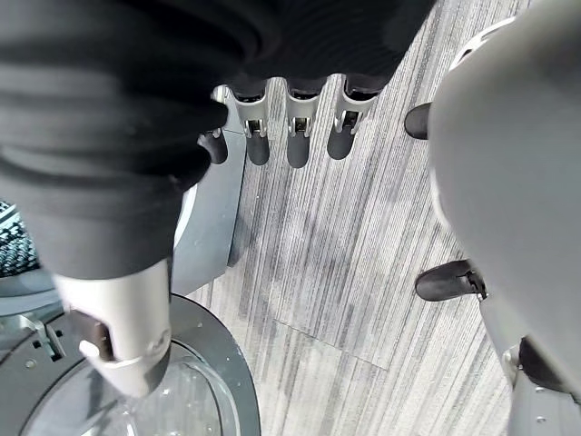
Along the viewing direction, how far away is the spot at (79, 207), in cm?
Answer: 5.5
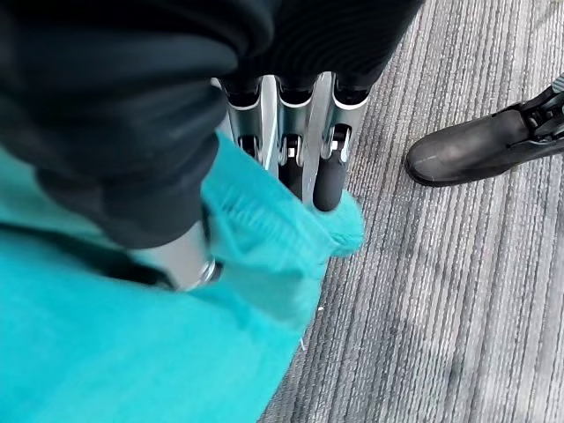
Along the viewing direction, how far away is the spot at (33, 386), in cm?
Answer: 7.3
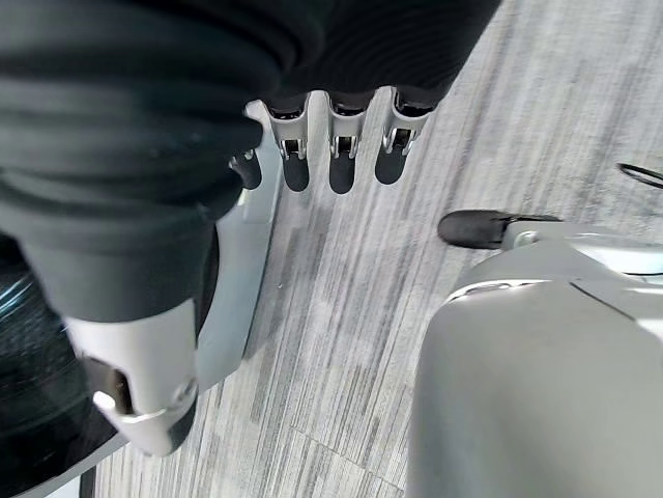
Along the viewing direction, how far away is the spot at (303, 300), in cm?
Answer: 69.3
